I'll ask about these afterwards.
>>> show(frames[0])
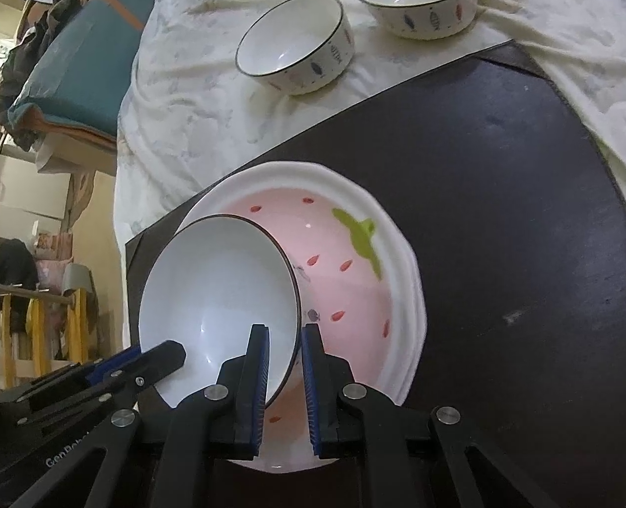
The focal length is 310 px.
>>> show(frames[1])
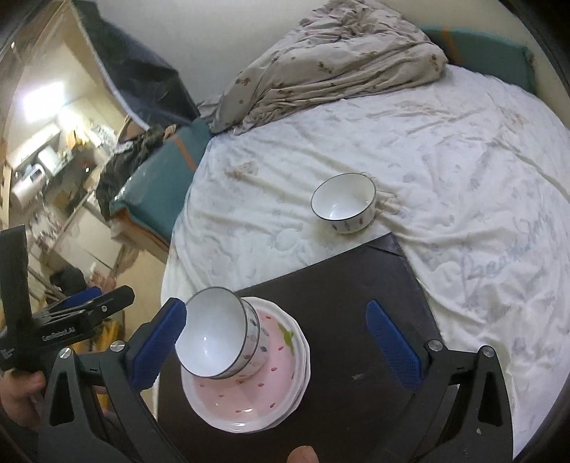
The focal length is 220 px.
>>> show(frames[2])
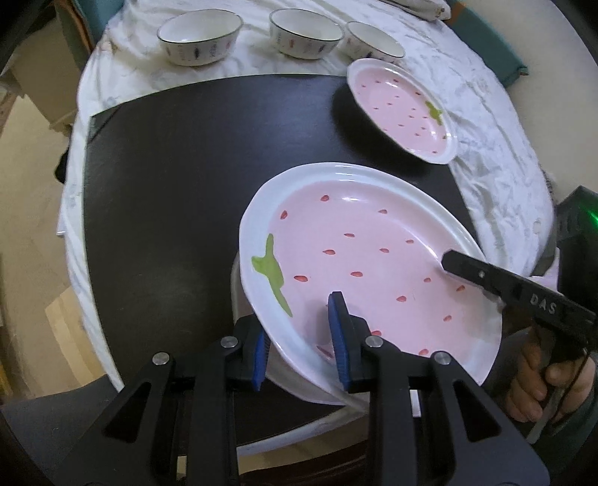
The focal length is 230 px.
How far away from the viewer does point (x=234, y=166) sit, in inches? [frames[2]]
8.0 in.

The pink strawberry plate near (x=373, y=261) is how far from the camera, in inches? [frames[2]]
6.2 in.

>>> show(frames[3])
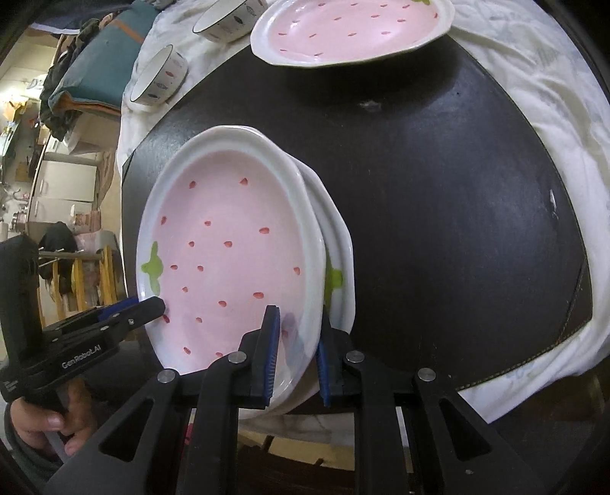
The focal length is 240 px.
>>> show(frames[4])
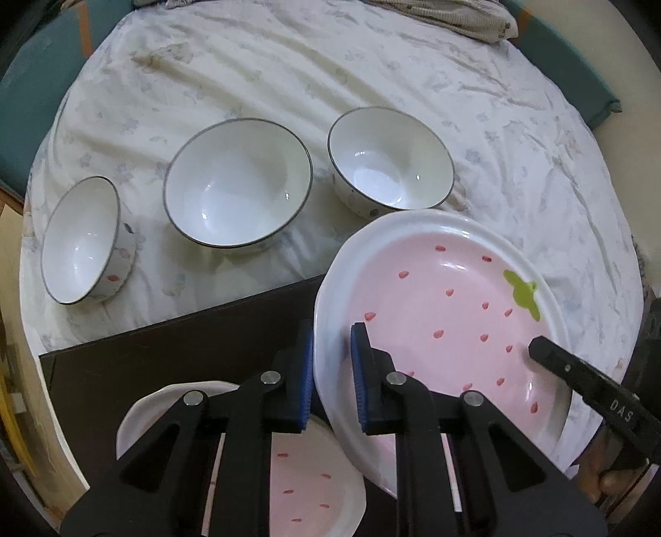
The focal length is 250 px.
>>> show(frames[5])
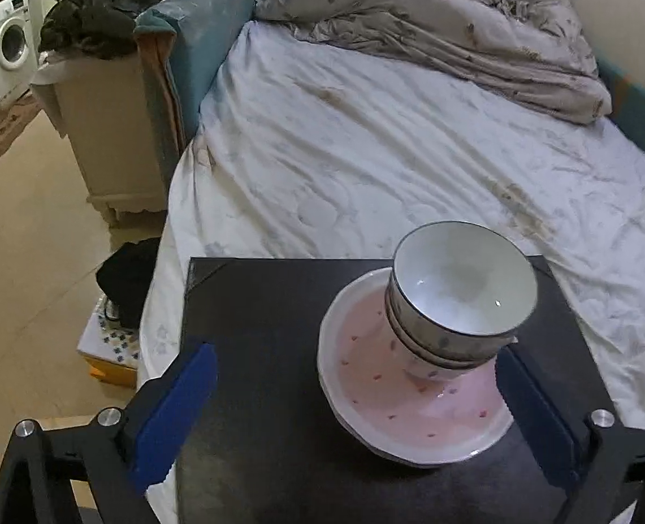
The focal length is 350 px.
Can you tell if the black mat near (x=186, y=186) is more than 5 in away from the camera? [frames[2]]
Yes.

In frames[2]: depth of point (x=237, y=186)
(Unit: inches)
7.9 in.

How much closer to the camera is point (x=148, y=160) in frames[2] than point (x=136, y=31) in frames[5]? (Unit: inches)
6.0 in.

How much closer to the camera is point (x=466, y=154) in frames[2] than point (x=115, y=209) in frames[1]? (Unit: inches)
6.6 in.

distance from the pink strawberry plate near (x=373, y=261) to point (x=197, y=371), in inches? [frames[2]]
5.2 in.

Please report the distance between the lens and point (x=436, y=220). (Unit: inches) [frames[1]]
10.4 in.

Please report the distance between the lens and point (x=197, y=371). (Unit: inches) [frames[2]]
2.5 in.

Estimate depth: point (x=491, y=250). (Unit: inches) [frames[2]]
11.3 in.

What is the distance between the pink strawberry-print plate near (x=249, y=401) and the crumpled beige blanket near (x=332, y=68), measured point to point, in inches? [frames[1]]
41.4 in.

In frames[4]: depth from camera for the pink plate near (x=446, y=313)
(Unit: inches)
6.4 in.

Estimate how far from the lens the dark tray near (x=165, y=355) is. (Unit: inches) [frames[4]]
6.5 in.

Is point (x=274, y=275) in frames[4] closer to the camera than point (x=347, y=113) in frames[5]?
Yes.

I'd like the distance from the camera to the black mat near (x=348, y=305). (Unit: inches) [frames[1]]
10.9 in.

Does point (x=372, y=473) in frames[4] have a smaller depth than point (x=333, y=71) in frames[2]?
Yes.

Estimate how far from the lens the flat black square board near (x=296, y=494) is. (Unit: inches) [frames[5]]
9.5 in.

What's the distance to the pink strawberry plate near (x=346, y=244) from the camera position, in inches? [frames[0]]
7.1 in.

